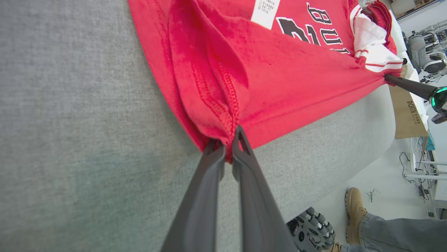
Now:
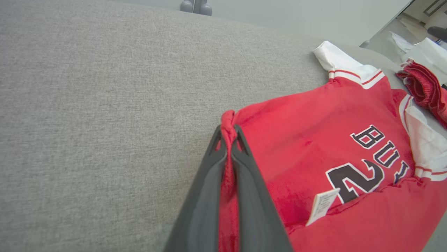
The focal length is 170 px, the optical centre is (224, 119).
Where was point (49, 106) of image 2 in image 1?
out of view
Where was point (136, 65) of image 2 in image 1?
out of view
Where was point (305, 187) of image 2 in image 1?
[254, 41]
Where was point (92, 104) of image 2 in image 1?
out of view
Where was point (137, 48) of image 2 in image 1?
out of view
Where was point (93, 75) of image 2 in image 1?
out of view
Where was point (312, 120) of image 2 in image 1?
out of view
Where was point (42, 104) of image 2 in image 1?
out of view
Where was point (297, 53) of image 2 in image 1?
out of view
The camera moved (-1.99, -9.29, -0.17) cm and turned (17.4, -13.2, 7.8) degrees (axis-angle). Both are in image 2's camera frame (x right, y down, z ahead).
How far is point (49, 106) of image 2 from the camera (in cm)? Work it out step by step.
Match in image 1: out of view, so can't triangulate
Estimated depth ≈ 13.5 cm
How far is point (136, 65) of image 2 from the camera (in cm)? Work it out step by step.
Match in image 1: out of view, so can't triangulate
Estimated depth ≈ 18.0 cm
